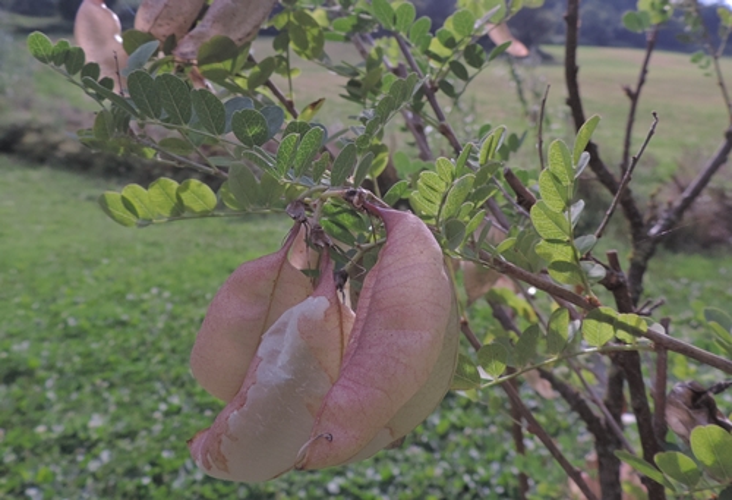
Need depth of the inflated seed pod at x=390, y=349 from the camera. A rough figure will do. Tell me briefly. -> Approximately 9 inches.
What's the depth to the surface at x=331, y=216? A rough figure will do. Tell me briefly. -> Roughly 11 inches.
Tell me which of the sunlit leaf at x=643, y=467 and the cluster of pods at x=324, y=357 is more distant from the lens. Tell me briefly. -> Looks like the sunlit leaf.
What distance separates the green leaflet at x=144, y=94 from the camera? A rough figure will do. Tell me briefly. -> 11 inches or so.
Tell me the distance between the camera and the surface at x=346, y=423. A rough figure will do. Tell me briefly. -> Depth: 8 inches.
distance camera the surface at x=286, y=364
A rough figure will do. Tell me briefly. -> About 9 inches.
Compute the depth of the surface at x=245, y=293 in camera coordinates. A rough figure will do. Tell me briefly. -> Around 10 inches.
